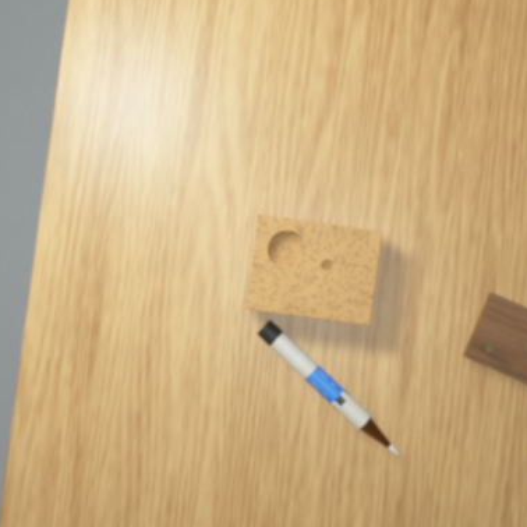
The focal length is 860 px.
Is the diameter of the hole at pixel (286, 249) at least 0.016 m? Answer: Yep
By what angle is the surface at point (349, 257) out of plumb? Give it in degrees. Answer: About 90 degrees
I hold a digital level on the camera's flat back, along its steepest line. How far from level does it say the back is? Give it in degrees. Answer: About 3 degrees
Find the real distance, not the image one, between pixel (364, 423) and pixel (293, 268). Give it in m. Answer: About 0.137 m
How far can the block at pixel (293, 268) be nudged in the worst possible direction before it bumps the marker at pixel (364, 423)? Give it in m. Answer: About 0.007 m
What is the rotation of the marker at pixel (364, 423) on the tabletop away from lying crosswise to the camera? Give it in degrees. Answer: About 43 degrees
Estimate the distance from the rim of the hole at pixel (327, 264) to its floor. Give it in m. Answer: About 0.006 m
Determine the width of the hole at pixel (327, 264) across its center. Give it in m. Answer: About 0.009 m
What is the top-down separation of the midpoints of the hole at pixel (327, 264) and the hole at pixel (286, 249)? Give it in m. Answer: About 0.033 m
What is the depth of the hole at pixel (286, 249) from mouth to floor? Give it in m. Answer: About 0.012 m
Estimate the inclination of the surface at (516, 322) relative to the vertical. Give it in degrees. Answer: About 90 degrees
